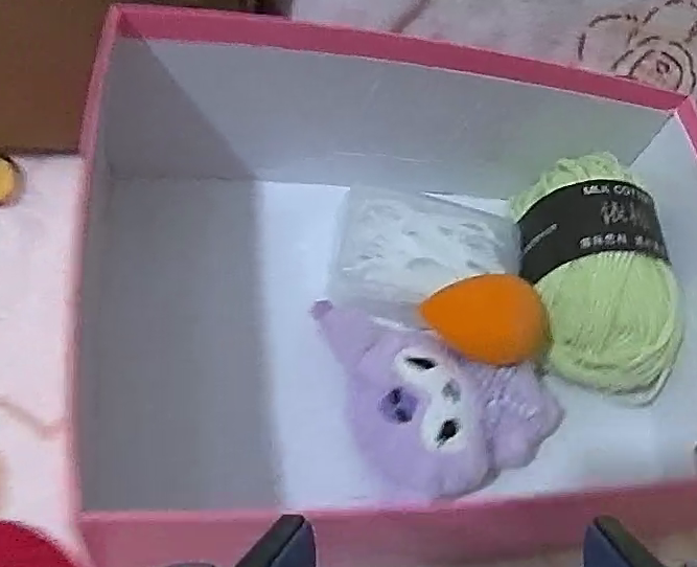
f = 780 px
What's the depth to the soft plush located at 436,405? Depth: 32.4 centimeters.
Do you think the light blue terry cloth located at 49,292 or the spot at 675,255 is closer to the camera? I can't tell, because I don't see any light blue terry cloth.
